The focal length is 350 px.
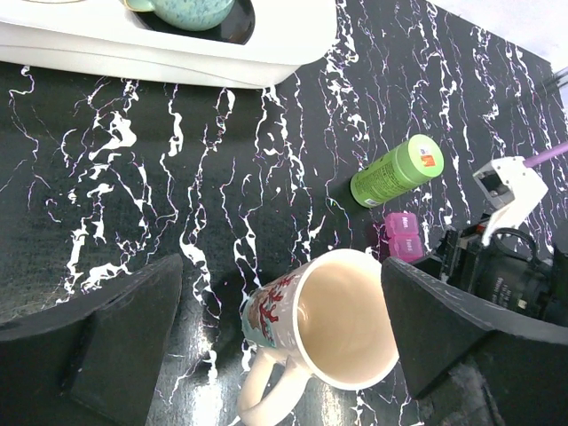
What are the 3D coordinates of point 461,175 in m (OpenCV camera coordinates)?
(0.279, -0.065, 0.546)

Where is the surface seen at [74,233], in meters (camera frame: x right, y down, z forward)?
(-0.185, 0.015, 0.301)

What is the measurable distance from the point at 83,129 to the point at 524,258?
16.69 inches

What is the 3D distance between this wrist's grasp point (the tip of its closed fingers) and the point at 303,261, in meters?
0.24

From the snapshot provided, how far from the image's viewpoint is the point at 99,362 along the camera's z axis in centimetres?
8.2

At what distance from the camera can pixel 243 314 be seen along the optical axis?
33.7 cm

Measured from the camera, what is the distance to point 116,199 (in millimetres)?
324

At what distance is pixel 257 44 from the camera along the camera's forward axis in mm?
435

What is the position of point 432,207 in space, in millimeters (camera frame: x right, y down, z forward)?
(213, -13, 497)

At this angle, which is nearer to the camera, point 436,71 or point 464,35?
point 436,71

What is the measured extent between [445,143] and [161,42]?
449 millimetres

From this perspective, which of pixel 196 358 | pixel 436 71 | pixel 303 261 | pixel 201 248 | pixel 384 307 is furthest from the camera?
pixel 436 71

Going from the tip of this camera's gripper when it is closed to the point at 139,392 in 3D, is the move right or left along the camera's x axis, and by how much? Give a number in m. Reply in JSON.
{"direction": "left", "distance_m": 0.043}

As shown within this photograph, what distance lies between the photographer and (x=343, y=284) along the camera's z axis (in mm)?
288

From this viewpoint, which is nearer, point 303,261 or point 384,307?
point 384,307

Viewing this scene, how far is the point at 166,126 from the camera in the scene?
1.197ft

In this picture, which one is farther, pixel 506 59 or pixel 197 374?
pixel 506 59

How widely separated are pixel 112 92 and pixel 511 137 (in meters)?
0.67

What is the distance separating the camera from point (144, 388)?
0.11 m

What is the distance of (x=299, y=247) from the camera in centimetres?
39.0

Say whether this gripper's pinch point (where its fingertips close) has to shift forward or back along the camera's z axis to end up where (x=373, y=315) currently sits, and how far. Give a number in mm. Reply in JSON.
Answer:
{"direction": "forward", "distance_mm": 122}

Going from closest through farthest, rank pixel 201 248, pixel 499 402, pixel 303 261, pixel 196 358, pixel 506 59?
pixel 499 402 → pixel 196 358 → pixel 201 248 → pixel 303 261 → pixel 506 59

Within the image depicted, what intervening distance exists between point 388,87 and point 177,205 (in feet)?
1.23

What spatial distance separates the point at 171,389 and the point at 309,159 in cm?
28.8

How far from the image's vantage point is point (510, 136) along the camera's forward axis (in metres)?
0.64

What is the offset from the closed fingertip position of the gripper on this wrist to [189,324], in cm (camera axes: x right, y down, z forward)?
(-8.7, 8.1, 17.0)

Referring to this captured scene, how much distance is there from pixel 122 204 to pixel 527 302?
0.37 m
